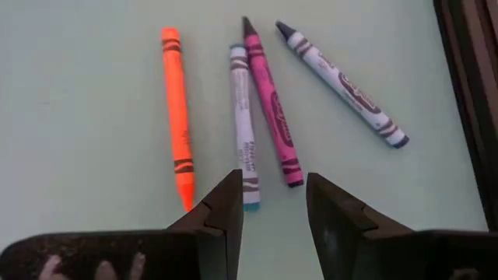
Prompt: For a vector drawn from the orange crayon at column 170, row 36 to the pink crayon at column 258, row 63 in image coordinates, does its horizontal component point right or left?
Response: Right

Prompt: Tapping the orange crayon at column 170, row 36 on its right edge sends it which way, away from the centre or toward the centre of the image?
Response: Away from the centre

